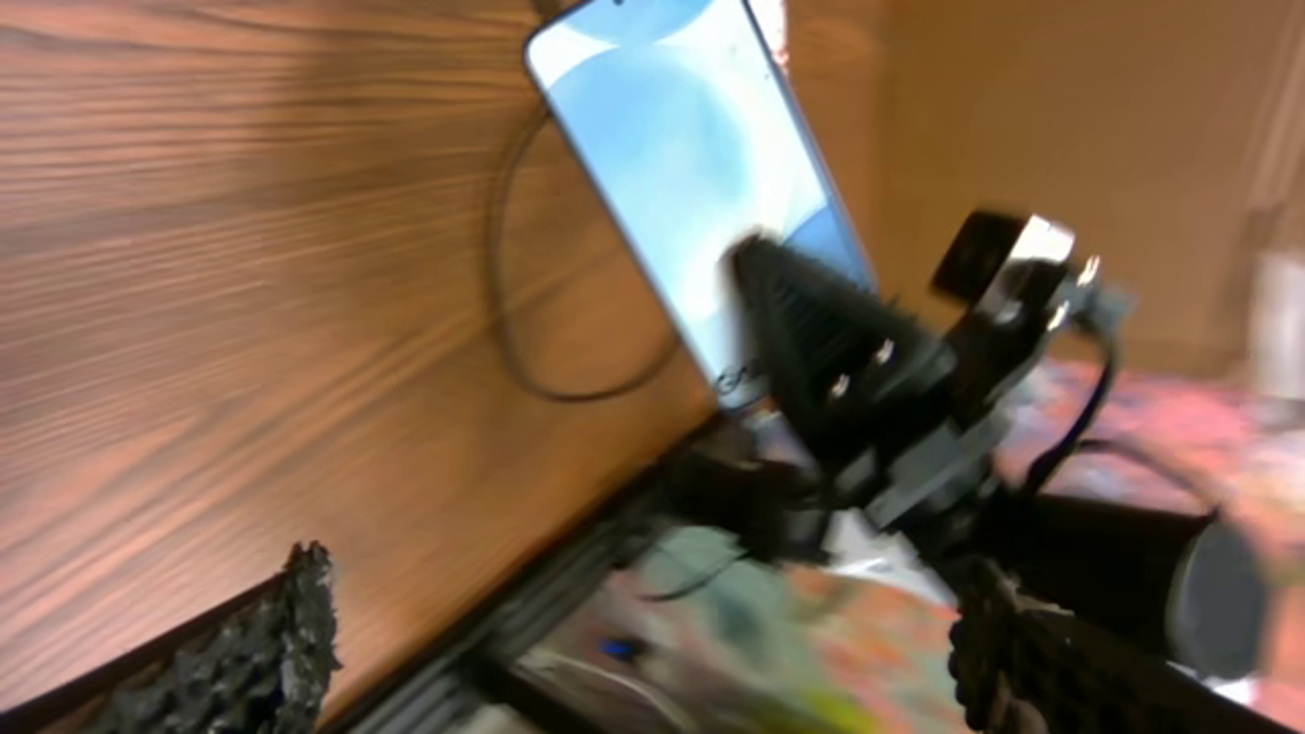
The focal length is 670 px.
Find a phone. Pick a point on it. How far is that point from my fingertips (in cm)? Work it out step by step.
Where the fingertips would meet: pixel (647, 602), depth ≈ 9.5 cm
Phone: pixel (659, 78), depth ≈ 22.1 cm
Ahead = object depth - fingertip depth = 22.1 - 9.5 = 12.6 cm
Right of the fingertips ≈ 0.3 cm
Down from the fingertips ≈ -13.0 cm
Distance = sqrt(ahead^2 + right^2 + down^2) = sqrt(12.6^2 + 0.3^2 + (-13.0)^2) = 18.1 cm
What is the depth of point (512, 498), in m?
0.476
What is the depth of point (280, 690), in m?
0.083
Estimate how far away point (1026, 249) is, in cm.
25.4
